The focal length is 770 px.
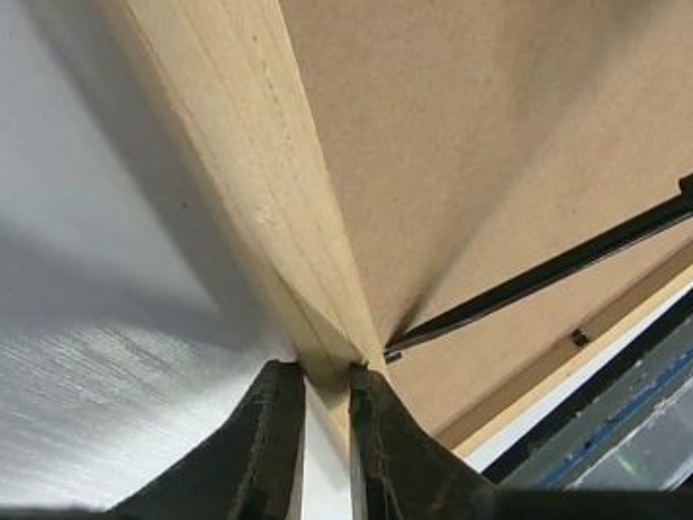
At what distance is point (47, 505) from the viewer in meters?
0.140

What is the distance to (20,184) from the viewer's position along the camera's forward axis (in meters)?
0.091

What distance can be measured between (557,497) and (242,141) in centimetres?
6.9

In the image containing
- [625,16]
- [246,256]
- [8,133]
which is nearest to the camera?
[8,133]

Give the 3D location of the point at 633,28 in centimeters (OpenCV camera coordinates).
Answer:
(5.1, -4.1, 13.8)

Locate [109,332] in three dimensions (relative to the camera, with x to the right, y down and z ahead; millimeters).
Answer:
(-37, 11, 118)

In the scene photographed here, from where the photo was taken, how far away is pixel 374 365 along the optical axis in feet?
0.526

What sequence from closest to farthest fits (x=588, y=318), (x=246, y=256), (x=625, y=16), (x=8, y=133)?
(x=8, y=133)
(x=246, y=256)
(x=625, y=16)
(x=588, y=318)

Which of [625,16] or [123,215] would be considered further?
[625,16]

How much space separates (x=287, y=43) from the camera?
89 millimetres

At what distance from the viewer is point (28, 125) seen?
0.284 feet

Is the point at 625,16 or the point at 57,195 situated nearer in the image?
the point at 57,195

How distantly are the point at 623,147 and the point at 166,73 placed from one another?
0.117 metres

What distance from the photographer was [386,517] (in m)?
0.075

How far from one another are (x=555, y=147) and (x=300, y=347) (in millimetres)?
63

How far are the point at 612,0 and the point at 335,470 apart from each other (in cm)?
14.4

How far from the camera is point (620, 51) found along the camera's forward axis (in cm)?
14.1

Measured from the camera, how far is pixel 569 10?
0.123 meters

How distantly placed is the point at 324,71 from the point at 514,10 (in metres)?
0.034

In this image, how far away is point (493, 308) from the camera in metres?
0.153

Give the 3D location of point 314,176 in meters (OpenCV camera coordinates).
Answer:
(-0.005, -0.012, 0.108)

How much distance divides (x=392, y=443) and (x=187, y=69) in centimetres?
5.2

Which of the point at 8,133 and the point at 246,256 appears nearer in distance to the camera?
the point at 8,133
